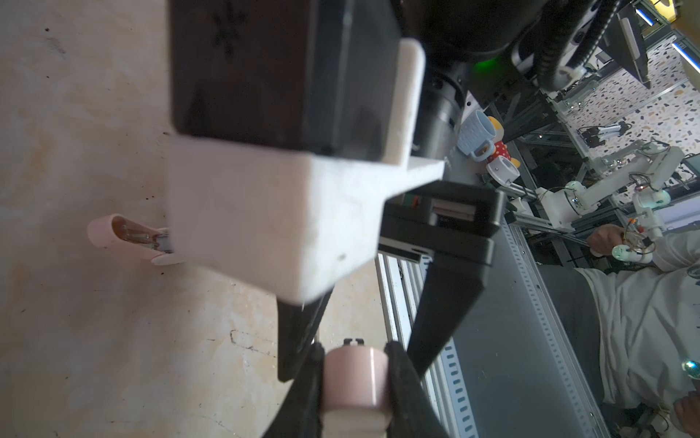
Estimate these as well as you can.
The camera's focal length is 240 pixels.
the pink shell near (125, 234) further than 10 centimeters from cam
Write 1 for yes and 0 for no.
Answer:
1
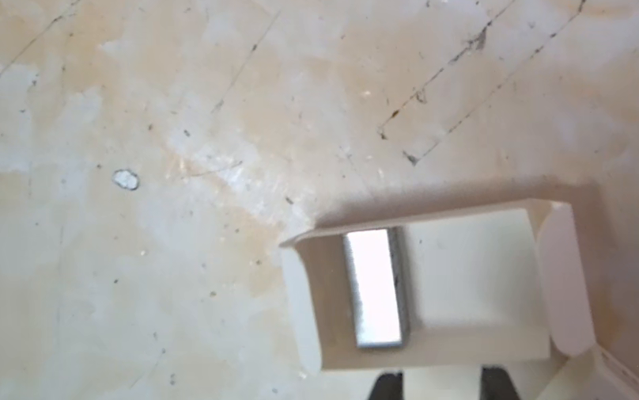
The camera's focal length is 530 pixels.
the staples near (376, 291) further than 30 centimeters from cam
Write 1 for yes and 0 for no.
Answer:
0
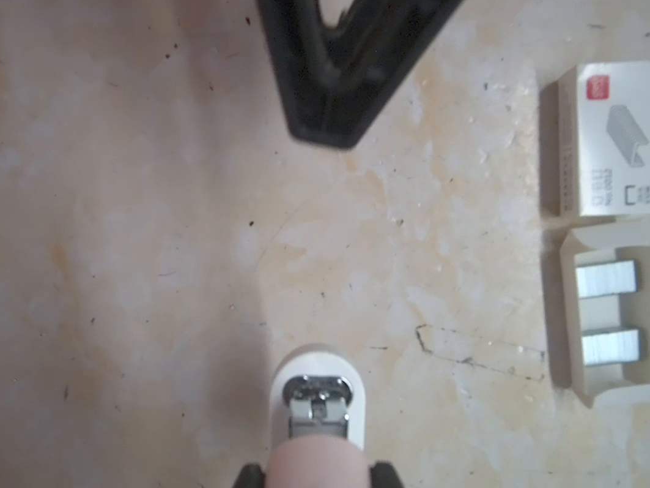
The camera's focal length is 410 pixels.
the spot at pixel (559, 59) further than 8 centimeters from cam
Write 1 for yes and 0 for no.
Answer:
1
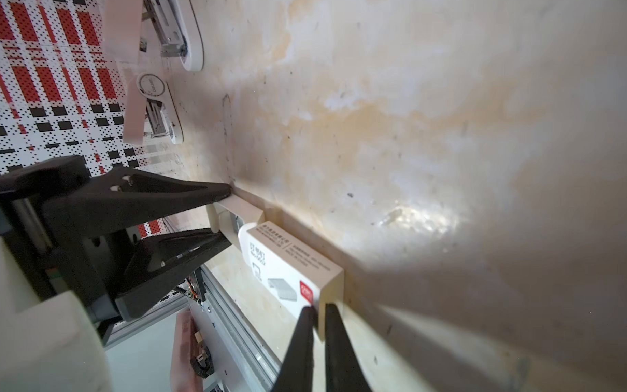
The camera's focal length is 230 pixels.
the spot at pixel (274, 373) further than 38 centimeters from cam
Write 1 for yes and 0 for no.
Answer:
0
